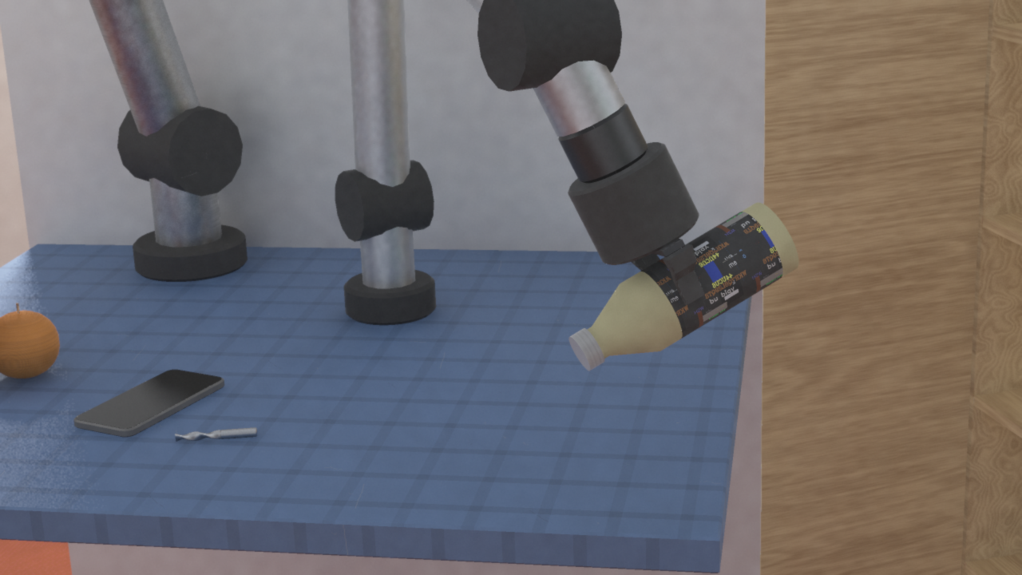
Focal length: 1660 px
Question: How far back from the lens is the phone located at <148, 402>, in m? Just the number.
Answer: 1.52

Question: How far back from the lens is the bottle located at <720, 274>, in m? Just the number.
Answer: 1.25

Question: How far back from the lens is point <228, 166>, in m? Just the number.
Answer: 1.91

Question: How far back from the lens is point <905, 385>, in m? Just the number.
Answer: 2.14

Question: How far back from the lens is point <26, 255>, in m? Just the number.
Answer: 2.03

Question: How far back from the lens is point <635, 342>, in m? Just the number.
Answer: 1.25

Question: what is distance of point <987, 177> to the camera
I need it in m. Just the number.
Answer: 2.09

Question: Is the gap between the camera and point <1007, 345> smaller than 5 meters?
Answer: Yes.

